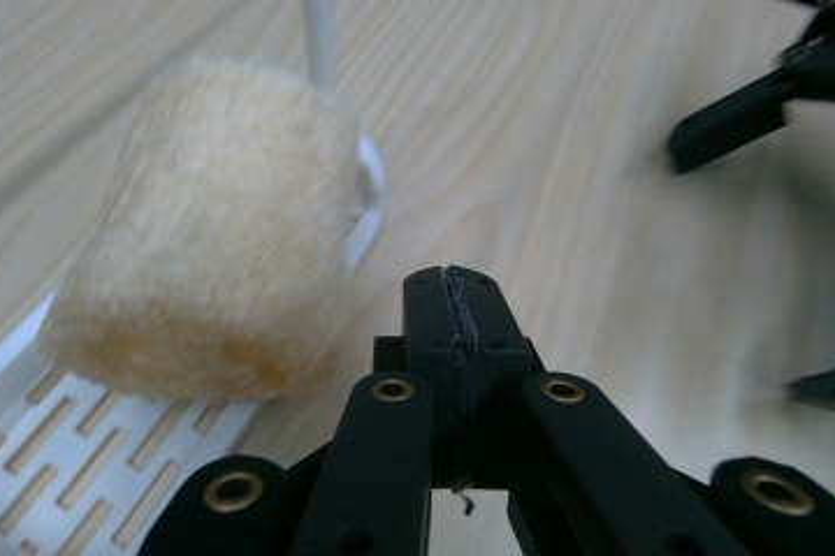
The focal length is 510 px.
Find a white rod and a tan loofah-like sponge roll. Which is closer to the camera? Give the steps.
White rod: at (321, 33), depth ≈ 14.5 cm
Tan loofah-like sponge roll: at (198, 306), depth ≈ 10.4 cm
Depths: 10.4 < 14.5
Closer: tan loofah-like sponge roll
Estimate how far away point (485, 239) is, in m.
0.184
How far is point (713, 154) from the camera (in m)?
0.198
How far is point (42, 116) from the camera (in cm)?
19.7
